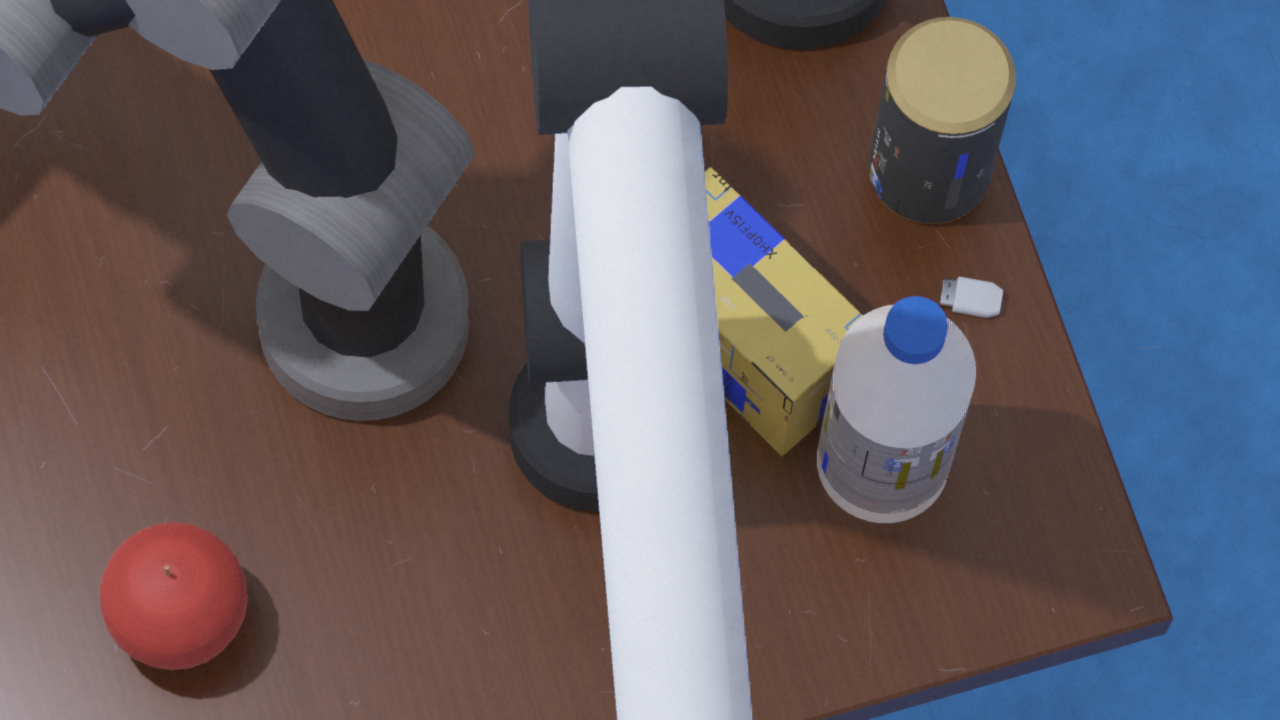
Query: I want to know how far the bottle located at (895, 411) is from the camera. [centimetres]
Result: approximately 193 cm
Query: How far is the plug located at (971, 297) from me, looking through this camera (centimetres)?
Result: approximately 210 cm
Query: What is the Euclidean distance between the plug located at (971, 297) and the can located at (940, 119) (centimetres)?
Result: approximately 13 cm
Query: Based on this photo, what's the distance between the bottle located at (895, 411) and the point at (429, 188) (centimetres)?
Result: approximately 25 cm
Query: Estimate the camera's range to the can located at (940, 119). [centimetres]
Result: approximately 201 cm
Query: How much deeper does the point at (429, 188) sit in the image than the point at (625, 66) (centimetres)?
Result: approximately 36 cm
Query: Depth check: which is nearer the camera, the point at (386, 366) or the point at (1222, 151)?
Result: the point at (386, 366)
